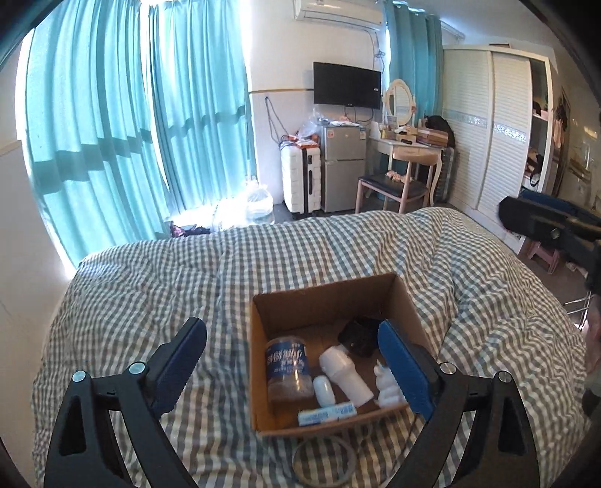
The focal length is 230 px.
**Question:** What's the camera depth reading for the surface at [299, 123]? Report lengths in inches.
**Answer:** 75.3 inches.

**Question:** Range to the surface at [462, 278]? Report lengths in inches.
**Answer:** 15.9 inches.

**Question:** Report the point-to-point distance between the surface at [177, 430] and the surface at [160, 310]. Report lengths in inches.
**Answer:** 10.4 inches.

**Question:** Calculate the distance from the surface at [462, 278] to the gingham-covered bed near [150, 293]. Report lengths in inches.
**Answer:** 27.1 inches.

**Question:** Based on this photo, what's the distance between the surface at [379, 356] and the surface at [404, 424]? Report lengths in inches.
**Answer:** 4.9 inches.

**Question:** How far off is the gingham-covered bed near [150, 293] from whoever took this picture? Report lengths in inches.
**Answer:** 17.4 inches.

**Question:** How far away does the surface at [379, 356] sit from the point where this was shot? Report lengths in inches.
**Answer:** 13.0 inches.

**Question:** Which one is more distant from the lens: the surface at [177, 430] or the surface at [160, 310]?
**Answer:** The surface at [160, 310].

